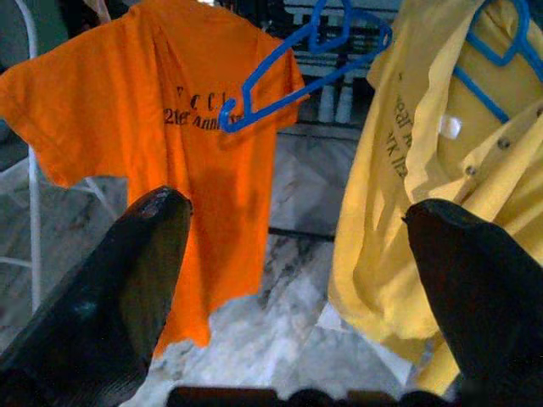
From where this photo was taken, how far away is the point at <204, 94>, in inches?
It's 18.6 inches away.
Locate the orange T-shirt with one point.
<170, 170>
